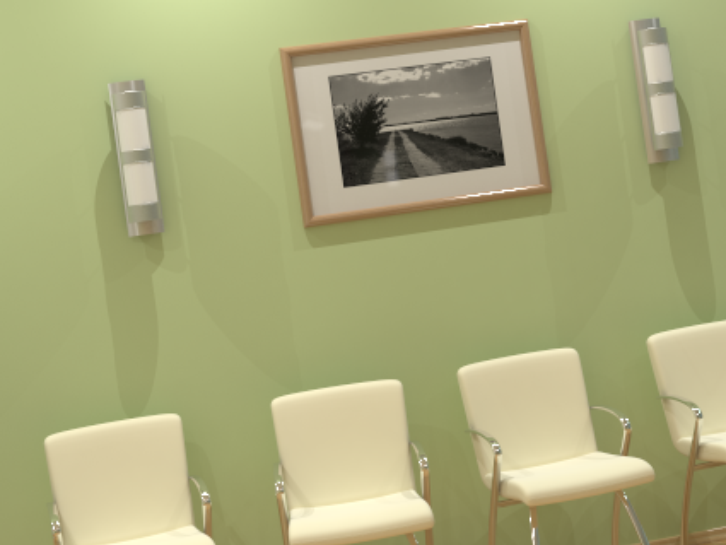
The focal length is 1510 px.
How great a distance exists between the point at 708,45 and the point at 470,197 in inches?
46.6

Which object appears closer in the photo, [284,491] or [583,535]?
[284,491]

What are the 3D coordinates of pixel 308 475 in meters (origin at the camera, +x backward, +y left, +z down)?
(-5.61, 0.20, 0.74)

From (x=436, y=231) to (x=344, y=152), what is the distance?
1.56ft

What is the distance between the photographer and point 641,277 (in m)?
6.07

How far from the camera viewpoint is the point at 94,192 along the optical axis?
18.8 ft

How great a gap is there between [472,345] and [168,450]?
4.06 ft

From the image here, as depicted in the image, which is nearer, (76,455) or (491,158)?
(76,455)

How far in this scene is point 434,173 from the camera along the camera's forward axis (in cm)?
592

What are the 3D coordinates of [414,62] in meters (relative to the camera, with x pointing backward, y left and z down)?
(-5.90, -0.20, -0.82)

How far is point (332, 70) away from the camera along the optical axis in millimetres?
5845

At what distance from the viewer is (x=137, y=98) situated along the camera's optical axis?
5.60 meters

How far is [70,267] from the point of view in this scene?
5.71 m

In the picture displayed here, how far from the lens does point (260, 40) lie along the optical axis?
19.0 feet

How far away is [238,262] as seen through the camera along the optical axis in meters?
5.81

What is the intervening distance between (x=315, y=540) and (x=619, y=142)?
2059 millimetres

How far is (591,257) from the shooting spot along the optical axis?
6029mm

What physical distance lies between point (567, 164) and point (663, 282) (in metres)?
0.62

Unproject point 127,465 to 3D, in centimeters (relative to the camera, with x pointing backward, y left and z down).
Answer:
(-558, 85, 69)

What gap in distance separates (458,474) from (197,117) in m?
1.71

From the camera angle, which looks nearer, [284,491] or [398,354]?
[284,491]
